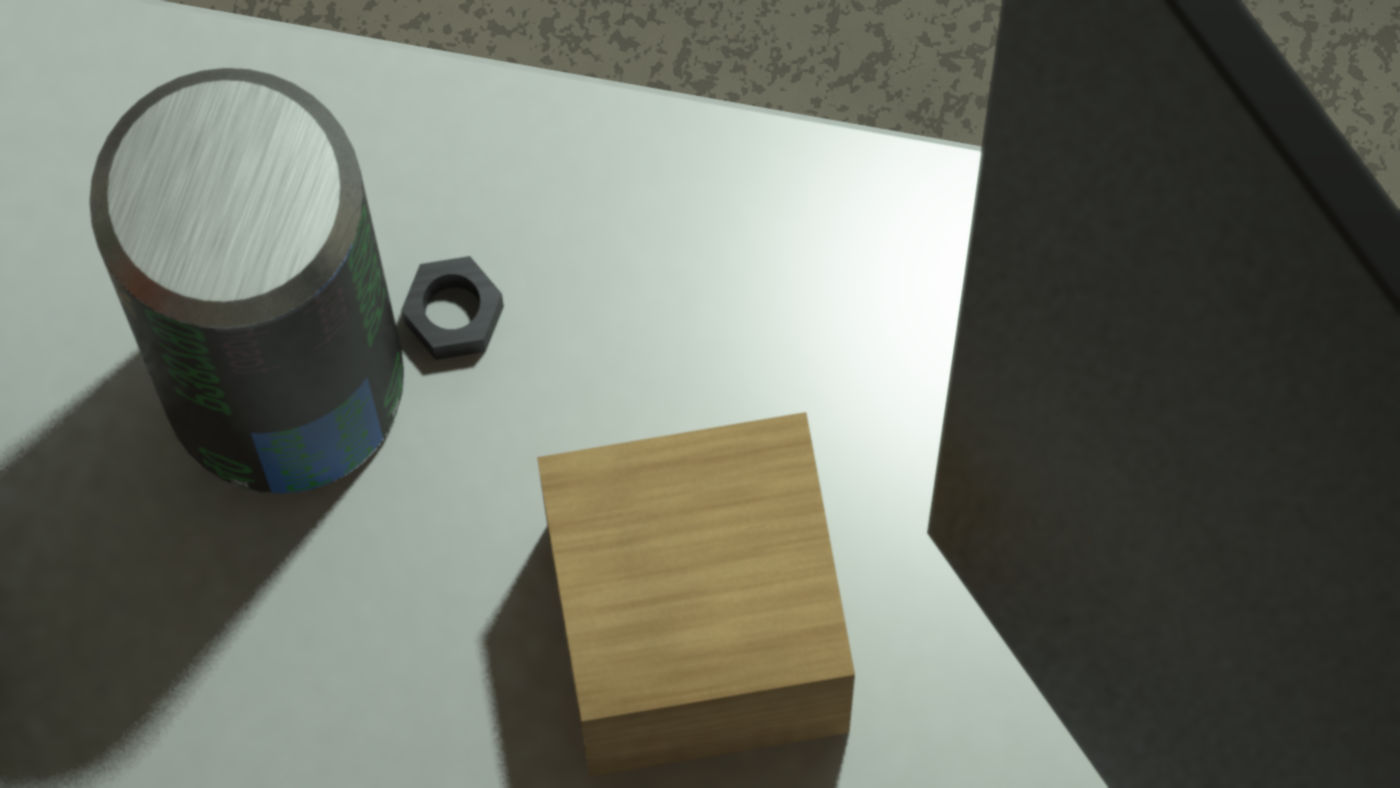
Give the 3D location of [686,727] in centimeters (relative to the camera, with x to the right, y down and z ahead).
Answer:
(-0.3, 6.9, 105.1)

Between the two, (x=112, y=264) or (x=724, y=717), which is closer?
(x=112, y=264)

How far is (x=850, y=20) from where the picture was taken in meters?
1.778

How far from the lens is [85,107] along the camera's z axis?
112.4 centimetres

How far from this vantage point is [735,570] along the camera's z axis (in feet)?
3.399

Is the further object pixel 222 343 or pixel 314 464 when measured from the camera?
pixel 314 464

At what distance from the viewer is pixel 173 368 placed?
1.016 m

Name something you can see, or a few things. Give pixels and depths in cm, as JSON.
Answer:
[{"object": "nut", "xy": [439, 281], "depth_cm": 110.5}]

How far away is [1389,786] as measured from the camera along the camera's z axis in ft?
2.490

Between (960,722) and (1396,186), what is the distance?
715 mm

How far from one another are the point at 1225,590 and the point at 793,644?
0.260 metres

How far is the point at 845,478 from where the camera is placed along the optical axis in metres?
1.099

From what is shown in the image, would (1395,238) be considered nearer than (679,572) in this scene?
Yes

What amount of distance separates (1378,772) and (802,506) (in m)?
0.293

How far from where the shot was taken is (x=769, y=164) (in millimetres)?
1119

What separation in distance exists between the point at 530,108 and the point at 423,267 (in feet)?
0.155

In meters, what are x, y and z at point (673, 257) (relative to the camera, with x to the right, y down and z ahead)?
(-0.006, -0.030, 1.114)

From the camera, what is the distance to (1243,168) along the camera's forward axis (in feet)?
2.086
